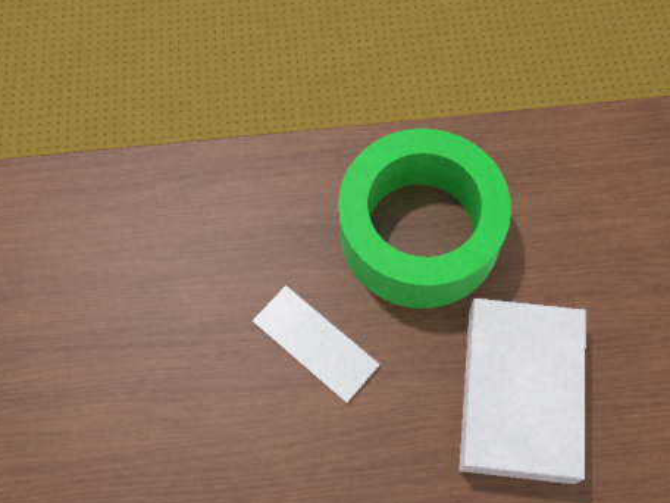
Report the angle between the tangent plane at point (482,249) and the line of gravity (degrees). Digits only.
90
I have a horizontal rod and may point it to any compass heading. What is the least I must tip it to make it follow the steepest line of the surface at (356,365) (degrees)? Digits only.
0
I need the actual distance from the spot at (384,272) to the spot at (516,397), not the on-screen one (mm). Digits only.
113
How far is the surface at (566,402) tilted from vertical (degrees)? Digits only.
90
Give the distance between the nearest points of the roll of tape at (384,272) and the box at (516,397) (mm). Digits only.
10
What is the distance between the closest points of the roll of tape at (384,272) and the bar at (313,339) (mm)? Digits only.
36
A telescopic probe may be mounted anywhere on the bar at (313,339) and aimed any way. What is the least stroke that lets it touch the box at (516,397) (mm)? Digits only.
57
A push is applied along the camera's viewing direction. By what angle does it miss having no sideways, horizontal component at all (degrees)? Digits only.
22
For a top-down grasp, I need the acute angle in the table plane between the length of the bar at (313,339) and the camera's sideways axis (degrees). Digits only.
41
